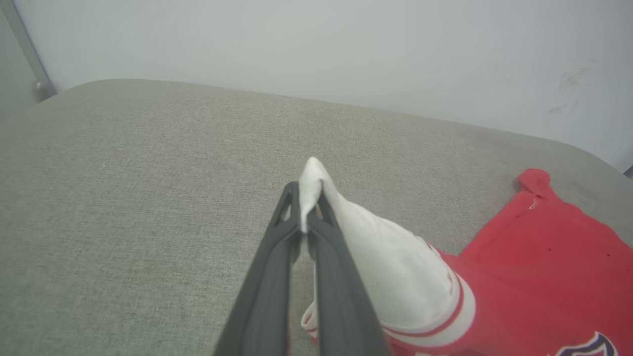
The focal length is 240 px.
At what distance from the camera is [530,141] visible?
48.2 cm

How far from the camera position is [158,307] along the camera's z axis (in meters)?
0.158

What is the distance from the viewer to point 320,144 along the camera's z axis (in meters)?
0.322

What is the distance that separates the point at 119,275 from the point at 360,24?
596 mm

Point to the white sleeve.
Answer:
[396,276]

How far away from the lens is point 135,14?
20.16 inches

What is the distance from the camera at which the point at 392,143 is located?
0.354 metres

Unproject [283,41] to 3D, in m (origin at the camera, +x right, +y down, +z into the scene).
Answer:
(-0.072, -0.295, 0.555)

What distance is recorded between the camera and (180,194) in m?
0.223

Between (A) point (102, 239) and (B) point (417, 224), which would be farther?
(B) point (417, 224)

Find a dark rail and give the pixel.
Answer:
(29, 51)

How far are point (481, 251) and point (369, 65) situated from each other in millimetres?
499

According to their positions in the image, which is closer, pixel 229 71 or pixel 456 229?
pixel 456 229

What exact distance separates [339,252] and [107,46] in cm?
76.0

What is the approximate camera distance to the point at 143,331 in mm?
148

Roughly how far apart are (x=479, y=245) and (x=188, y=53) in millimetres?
668

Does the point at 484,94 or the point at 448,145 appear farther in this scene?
the point at 484,94

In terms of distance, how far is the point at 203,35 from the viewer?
54.3cm

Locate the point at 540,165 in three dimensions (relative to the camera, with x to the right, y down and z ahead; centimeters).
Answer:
(37.6, -0.7, 38.8)
